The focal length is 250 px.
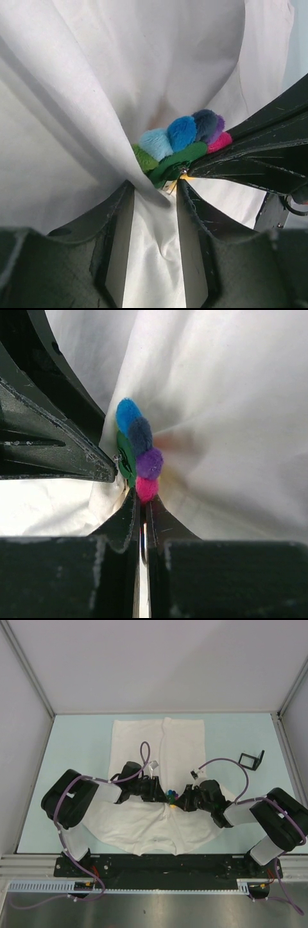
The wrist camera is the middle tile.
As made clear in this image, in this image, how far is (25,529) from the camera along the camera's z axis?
0.827 ft

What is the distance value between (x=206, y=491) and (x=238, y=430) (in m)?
0.038

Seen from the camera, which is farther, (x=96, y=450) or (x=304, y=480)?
(x=96, y=450)

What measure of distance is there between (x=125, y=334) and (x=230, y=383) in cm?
9.5

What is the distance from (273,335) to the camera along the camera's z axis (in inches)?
4.97

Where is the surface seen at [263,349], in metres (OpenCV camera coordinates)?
(0.056, -0.058, 0.129)

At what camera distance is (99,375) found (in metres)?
0.197

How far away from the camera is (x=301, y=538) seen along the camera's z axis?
4.52 inches

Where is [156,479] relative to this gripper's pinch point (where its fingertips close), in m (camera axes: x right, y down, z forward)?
(0.007, -0.011, -0.029)

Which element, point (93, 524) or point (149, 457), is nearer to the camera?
point (149, 457)

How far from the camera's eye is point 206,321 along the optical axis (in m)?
0.147

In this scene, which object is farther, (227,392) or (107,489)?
(107,489)

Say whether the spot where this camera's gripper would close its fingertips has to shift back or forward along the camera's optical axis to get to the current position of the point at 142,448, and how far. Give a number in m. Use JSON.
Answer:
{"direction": "back", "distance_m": 0.031}

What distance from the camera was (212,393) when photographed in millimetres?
143

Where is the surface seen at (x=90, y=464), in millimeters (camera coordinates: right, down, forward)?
(-37, 0, 146)

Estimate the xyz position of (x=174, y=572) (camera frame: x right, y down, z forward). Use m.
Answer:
(0.003, 0.014, 0.032)

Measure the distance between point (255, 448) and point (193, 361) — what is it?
6.4cm

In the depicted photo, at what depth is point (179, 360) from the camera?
0.512 feet

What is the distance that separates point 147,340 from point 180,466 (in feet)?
0.278

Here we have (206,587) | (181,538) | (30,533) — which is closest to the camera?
(206,587)

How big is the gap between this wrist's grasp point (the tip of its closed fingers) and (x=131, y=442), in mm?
38

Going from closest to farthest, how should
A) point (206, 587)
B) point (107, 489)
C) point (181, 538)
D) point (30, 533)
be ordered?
point (206, 587) < point (181, 538) < point (107, 489) < point (30, 533)

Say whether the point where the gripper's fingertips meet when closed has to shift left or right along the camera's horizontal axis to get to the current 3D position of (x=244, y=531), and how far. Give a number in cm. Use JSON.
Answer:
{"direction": "right", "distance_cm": 5.2}

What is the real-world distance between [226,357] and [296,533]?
97mm

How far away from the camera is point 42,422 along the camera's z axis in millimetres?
133

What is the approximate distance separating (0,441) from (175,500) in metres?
0.105

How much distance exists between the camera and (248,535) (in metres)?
0.128
